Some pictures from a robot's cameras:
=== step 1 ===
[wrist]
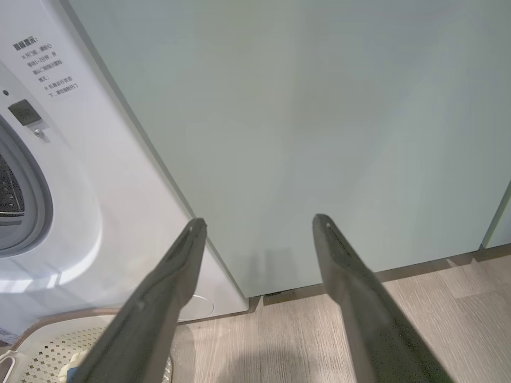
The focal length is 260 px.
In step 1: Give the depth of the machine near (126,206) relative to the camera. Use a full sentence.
Seen from the camera, the machine near (126,206) lies at a depth of 0.319m.
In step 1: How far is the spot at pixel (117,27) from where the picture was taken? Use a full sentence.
The spot at pixel (117,27) appears at a camera distance of 0.199m.
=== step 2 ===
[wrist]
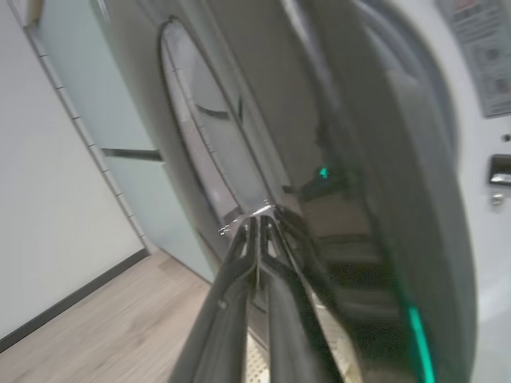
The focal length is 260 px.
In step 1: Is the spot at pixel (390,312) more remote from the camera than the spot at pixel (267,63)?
no
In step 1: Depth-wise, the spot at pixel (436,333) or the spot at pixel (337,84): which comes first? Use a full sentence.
Looking at the spot at pixel (436,333) and the spot at pixel (337,84), the camera sits closer to the spot at pixel (337,84).
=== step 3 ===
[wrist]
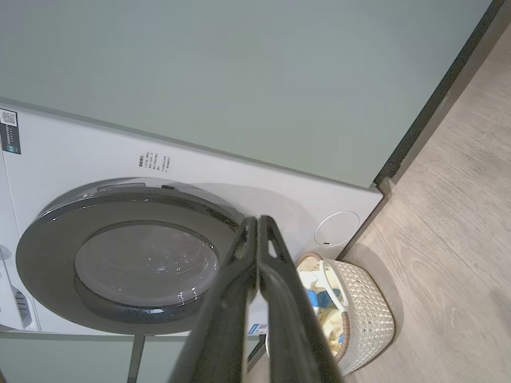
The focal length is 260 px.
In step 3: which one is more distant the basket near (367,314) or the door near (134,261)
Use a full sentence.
Of the two, the basket near (367,314) and the door near (134,261), the farther is the door.
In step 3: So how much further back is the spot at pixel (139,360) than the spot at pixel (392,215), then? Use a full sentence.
Taking the spot at pixel (392,215) as the reference, the spot at pixel (139,360) is farther away by 0.221m.
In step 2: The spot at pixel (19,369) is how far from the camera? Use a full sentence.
The z-distance from the camera to the spot at pixel (19,369) is 0.696m.
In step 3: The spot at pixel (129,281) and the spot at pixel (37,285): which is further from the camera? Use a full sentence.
Measured from the camera, the farther of the spot at pixel (129,281) and the spot at pixel (37,285) is the spot at pixel (129,281).
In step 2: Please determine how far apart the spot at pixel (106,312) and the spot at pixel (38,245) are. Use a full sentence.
distance from the spot at pixel (106,312) to the spot at pixel (38,245) is roughly 0.398m
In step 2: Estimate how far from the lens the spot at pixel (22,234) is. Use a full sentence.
Measured from the camera, the spot at pixel (22,234) is 0.925m away.
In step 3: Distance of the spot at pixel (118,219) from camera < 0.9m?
yes
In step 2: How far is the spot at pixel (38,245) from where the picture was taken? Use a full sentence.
The spot at pixel (38,245) has a depth from the camera of 0.962m.
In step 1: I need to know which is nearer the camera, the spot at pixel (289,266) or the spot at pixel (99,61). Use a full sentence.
Of the spot at pixel (289,266) and the spot at pixel (99,61), the lower depth value goes to the spot at pixel (99,61).
